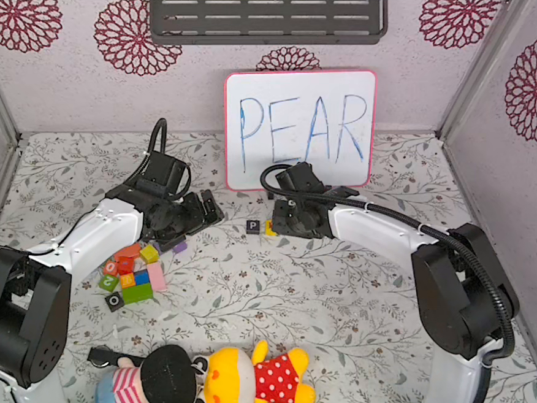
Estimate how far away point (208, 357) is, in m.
0.80
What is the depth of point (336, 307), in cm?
92.7
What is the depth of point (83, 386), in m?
0.83
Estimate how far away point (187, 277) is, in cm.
97.1
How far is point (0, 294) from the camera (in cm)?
48.6
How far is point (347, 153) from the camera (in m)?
1.08
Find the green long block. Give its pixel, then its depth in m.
(137, 292), 0.945 m
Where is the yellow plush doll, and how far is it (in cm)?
(236, 384), 76.1 cm
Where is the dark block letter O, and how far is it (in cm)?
(113, 300), 92.4 cm
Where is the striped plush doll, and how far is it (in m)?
(163, 386), 0.743 m
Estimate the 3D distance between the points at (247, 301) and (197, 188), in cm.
31.8
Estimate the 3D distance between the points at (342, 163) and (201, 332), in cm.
51.0
